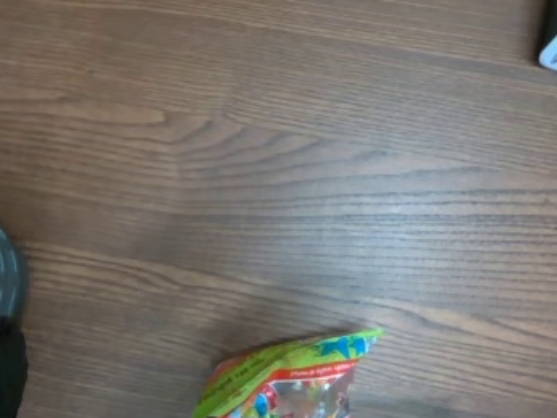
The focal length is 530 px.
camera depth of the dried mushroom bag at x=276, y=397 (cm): 35.7
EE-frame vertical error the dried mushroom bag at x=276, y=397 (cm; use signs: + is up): -22.9
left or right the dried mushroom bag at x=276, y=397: left
